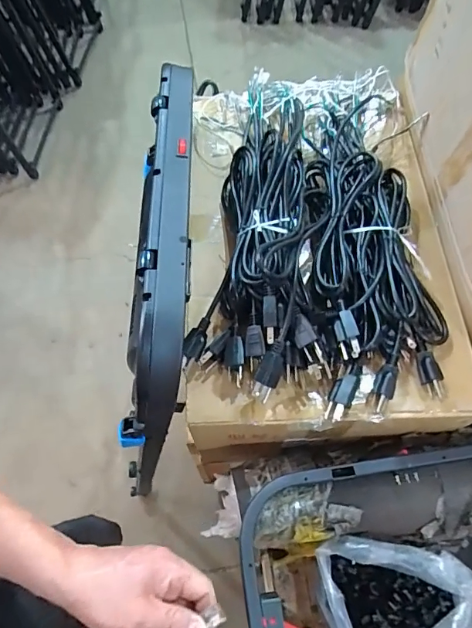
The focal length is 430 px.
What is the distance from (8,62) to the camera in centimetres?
218.4

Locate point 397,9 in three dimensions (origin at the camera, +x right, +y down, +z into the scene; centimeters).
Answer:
(80.5, -151.8, 222.4)

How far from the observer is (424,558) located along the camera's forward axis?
1.676 feet

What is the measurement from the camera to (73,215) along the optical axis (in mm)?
1741

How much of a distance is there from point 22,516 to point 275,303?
315 mm

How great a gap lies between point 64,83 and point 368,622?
234.8 cm

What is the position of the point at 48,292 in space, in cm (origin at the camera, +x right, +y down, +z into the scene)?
(-72.9, -8.3, 167.3)

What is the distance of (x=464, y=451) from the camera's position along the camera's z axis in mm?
497

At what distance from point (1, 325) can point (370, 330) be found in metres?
1.552

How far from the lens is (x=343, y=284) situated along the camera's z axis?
1.631 feet

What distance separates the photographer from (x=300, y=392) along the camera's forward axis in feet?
1.624

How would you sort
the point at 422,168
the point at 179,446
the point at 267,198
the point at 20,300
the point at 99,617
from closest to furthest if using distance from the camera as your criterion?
the point at 99,617 → the point at 267,198 → the point at 422,168 → the point at 179,446 → the point at 20,300

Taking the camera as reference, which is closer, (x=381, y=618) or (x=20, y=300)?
(x=381, y=618)

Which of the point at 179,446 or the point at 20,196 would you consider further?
the point at 20,196

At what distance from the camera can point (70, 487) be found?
1317 mm

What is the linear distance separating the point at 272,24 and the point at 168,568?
2.515 m

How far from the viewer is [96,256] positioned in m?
1.705

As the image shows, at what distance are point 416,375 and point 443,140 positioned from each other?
1.051 ft

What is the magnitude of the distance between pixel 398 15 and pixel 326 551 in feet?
8.521

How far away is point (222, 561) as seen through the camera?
121.4cm

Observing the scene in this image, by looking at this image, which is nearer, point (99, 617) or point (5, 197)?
point (99, 617)

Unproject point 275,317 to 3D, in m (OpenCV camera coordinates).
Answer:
(0.042, 0.004, 0.465)

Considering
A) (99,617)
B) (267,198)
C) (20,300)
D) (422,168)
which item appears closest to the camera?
(99,617)
